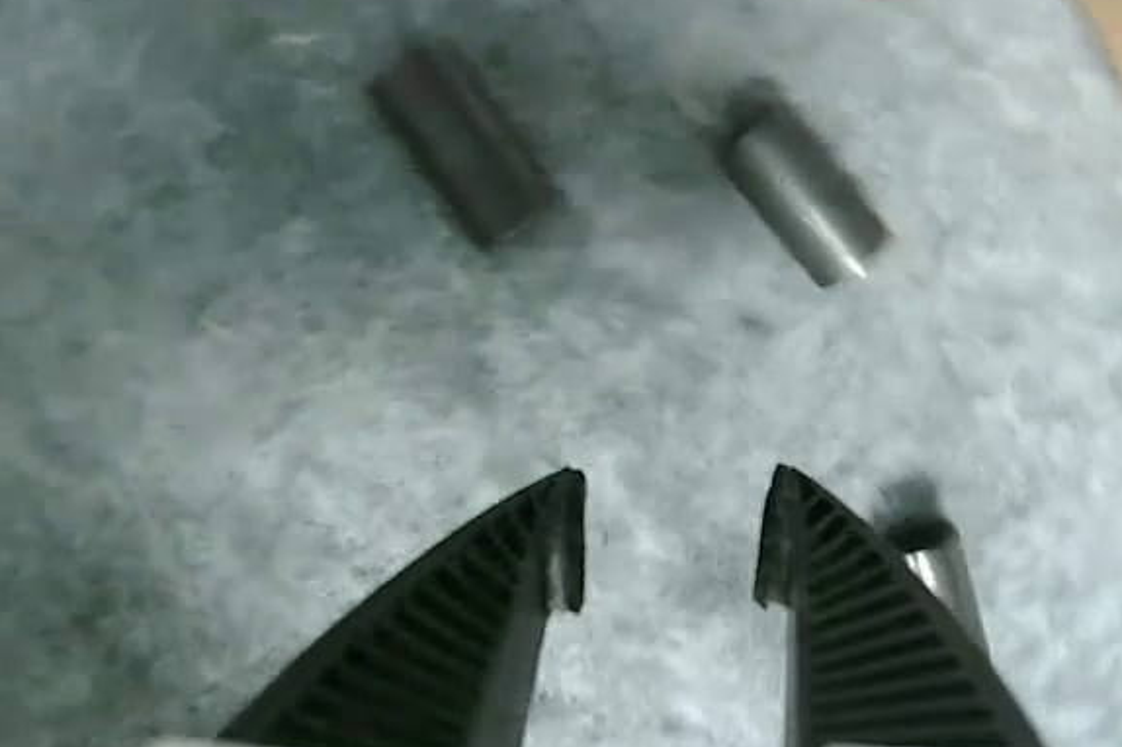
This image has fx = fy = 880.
<question>Is the short grey metal sleeve near 776,163's width under 3.4 cm?
a) Yes
b) No</question>
<answer>a</answer>
<question>At what distance from the camera does the short grey metal sleeve near 776,163 appear?
a) 11.3 cm
b) 16.3 cm</question>
<answer>b</answer>
